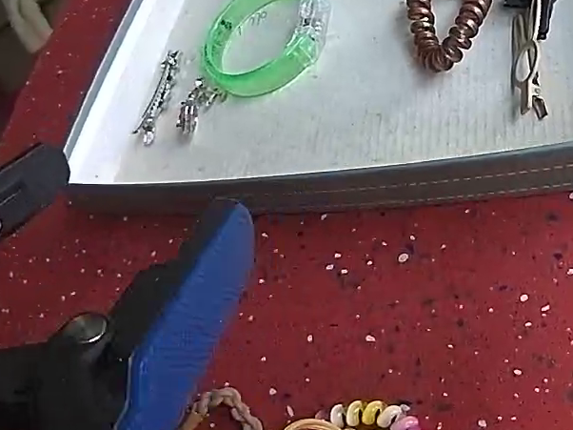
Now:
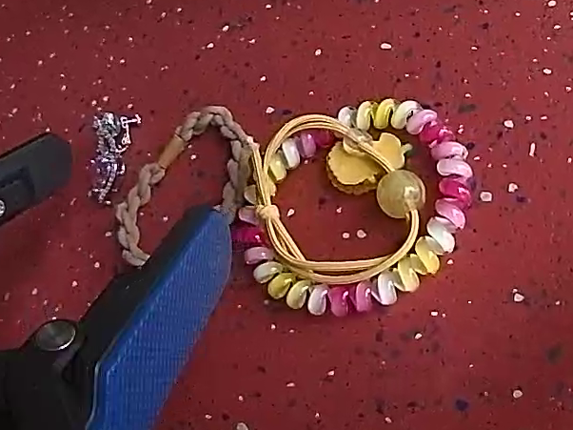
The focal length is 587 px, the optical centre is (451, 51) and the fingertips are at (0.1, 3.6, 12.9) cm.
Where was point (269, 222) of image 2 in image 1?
out of view
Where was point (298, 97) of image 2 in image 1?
[296, 382]
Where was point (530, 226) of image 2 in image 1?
out of view
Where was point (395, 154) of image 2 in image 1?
out of view
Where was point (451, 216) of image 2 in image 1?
out of view
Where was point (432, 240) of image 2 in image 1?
out of view
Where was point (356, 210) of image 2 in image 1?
out of view
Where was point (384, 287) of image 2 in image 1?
out of view
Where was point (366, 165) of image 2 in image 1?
out of view
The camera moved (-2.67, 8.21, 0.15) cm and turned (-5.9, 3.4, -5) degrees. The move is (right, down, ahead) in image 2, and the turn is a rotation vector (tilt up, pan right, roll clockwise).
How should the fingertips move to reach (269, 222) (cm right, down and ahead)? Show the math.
Same point in image 1: out of view, so can't triangulate
Depth by eye ~ 15.6 cm
Right of the camera ~ -5.2 cm
Down from the camera ~ 4.9 cm
Offset = (right, down, depth) - fingertips = (-5.2, 4.9, 15.6) - (0.1, 3.6, 12.9) = (-5.3, 1.3, 2.7) cm
Would the fingertips close on that exact spot? no
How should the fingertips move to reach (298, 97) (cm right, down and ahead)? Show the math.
Same point in image 1: (296, 382)
Lens distortion: too large to triangulate
Depth by eye ~ 19.3 cm
Right of the camera ~ -5.2 cm
Down from the camera ~ 1.6 cm
Offset = (right, down, depth) - fingertips = (-5.2, 1.6, 19.3) - (0.1, 3.6, 12.9) = (-5.3, -2.0, 6.4) cm
Would the fingertips close on that exact spot? no
